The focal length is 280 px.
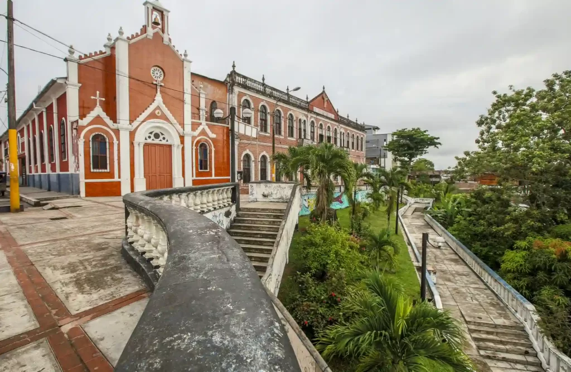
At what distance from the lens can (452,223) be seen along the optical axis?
2141cm

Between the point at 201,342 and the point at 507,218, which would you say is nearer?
the point at 201,342

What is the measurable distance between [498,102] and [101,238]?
18.3 m

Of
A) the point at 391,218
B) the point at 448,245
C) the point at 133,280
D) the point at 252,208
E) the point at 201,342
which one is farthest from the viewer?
the point at 391,218

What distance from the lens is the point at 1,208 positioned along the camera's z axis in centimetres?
902

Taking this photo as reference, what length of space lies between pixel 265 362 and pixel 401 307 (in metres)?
3.92

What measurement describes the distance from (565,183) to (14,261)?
17703 mm

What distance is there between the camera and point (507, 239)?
13.8 m

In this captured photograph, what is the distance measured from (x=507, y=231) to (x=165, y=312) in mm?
15978

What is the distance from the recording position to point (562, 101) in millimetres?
12344

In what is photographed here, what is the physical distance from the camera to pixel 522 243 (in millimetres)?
11891

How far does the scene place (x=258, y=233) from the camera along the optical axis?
8.77 metres

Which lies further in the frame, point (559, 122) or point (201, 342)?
point (559, 122)

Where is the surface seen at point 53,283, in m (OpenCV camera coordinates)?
(-2.44, 1.02, 2.98)

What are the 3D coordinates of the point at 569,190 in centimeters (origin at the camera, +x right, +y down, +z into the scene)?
(1212, 19, 1212)

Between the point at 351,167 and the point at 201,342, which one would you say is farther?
the point at 351,167

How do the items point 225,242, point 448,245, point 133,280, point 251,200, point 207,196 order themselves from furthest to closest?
1. point 448,245
2. point 251,200
3. point 207,196
4. point 133,280
5. point 225,242

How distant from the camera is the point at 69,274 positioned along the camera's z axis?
323cm

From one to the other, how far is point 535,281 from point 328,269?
27.5ft

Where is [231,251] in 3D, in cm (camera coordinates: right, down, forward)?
(-31, 38, 163)

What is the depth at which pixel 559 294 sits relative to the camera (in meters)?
9.77

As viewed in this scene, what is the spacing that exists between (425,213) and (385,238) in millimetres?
16874

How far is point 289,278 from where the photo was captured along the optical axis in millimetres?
8898
